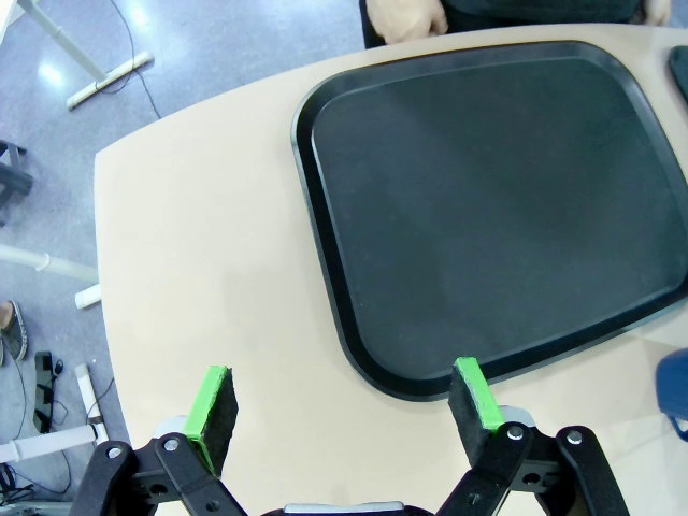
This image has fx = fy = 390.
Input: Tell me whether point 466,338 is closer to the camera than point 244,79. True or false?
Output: True
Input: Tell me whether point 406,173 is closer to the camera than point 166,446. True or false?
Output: False
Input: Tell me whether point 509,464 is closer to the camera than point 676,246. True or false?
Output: True
